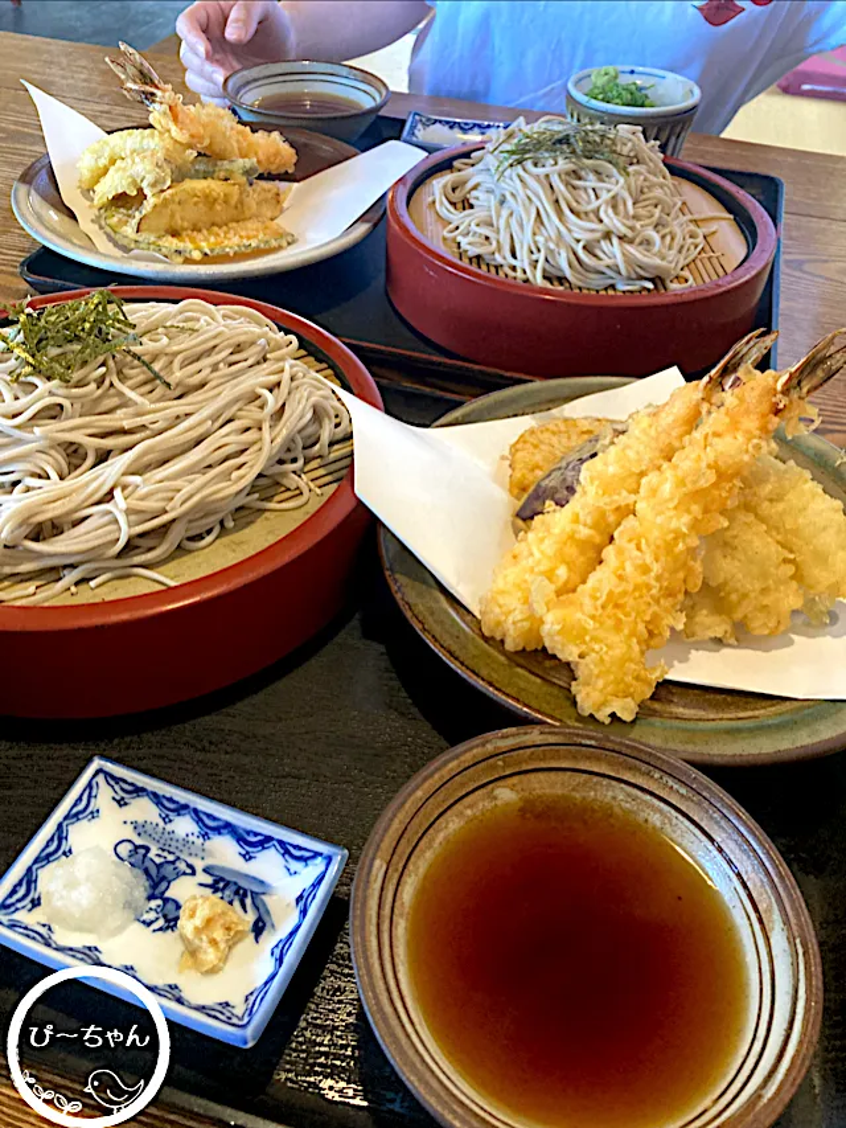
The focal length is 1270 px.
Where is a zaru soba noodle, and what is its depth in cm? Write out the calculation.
Location: (570, 208)
Opposite edges: (438, 184), (699, 229)
Span in pixels = √((699 − 438)² + (229 − 184)²) = 265 px
True span ≈ 15.4 cm
Depth = focal length × true span ÷ span in pixels = 1270 × 15.4 ÷ 265 = 73.8 cm
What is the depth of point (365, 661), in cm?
56.5
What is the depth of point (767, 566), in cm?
53.4
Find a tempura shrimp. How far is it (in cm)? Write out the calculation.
Location: (595, 511)
Opposite edges: (489, 635), (754, 333)
Span in pixels = √((754 − 489)² + (635 − 333)²) = 402 px
True span ≈ 17.0 cm
Depth = focal length × true span ÷ span in pixels = 1270 × 17.0 ÷ 402 = 53.7 cm
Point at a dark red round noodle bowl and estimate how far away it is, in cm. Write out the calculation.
Location: (570, 314)
Opposite edges: (387, 290), (755, 306)
Span in pixels = √((755 − 387)² + (306 − 290)²) = 368 px
True span ≈ 19.7 cm
Depth = focal length × true span ÷ span in pixels = 1270 × 19.7 ÷ 368 = 68.0 cm
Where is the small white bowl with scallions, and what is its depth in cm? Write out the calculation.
Location: (636, 101)
Opposite edges: (567, 86), (694, 114)
Span in pixels = √((694 − 567)² + (114 − 86)²) = 130 px
True span ≈ 8.6 cm
Depth = focal length × true span ÷ span in pixels = 1270 × 8.6 ÷ 130 = 84.0 cm
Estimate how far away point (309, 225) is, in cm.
79.6
